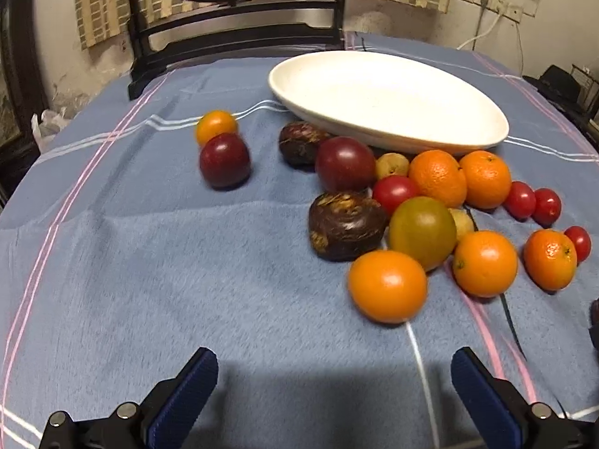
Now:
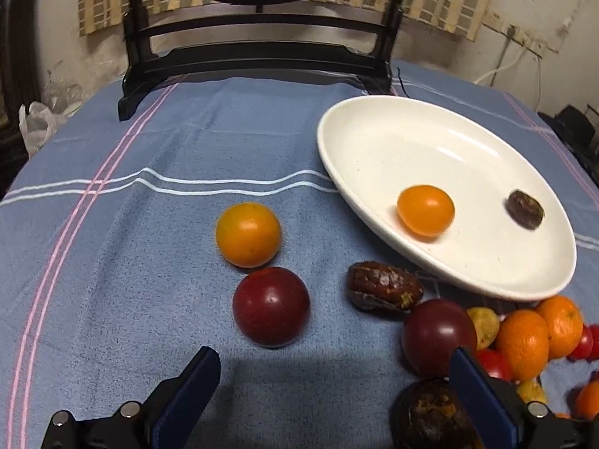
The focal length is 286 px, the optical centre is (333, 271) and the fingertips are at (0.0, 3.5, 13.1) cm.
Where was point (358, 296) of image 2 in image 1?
[284, 146]
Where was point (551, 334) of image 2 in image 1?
[471, 174]
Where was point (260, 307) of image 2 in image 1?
[214, 152]
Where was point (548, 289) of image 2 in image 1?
[467, 142]
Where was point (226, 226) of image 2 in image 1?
[200, 126]
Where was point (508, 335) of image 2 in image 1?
[415, 165]
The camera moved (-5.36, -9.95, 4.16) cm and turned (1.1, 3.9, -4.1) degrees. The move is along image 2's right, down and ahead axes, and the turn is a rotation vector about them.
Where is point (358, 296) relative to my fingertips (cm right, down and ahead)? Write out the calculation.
Match in image 1: (284, 146)
Lens distortion: too large to triangulate
Estimated depth ≈ 14.2 cm
Right of the camera = (x − centre x) × depth / focal length = (358 − 333) × 14.2 / 286 = 1.2 cm
Down from the camera = (y − centre y) × depth / focal length = (296 − 271) × 14.2 / 286 = 1.2 cm
Offset = (right, down, depth) − fingertips = (1.2, 1.2, 14.2) − (0.0, 3.5, 13.1) = (1.2, -2.3, 1.1) cm
Between the fingers? no
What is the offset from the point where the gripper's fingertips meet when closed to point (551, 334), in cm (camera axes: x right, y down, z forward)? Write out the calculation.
Match in image 1: (471, 174)
Lens distortion: too large to triangulate
Estimated depth ≈ 14.4 cm
Right of the camera ≈ 14.3 cm
Down from the camera ≈ 4.1 cm
Offset = (right, down, depth) − fingertips = (14.3, 4.1, 14.4) − (0.0, 3.5, 13.1) = (14.3, 0.6, 1.3) cm
Between the fingers? no
